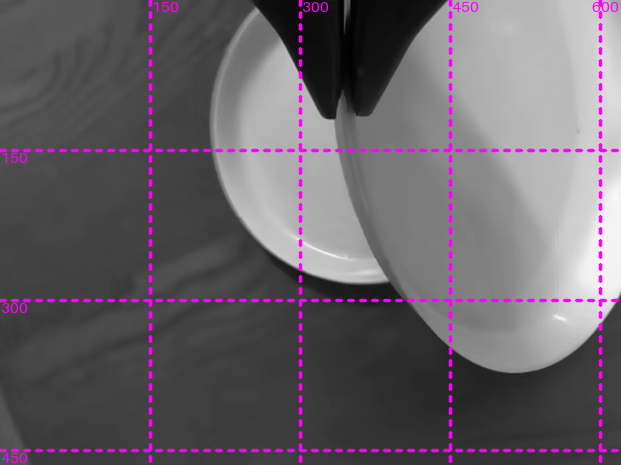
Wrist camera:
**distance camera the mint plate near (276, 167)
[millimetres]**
about 283 mm

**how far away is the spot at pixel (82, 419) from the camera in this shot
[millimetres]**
about 376 mm

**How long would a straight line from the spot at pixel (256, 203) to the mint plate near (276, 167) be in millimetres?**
about 27 mm

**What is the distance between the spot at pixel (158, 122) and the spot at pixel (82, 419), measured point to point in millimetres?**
about 262 mm

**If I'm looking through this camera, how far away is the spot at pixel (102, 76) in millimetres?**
about 328 mm

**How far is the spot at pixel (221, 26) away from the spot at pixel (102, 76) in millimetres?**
about 104 mm

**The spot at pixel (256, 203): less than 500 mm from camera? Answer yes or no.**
yes

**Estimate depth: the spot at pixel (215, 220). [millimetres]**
about 310 mm

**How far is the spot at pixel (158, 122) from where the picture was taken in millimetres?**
about 316 mm

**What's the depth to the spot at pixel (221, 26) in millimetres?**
about 291 mm

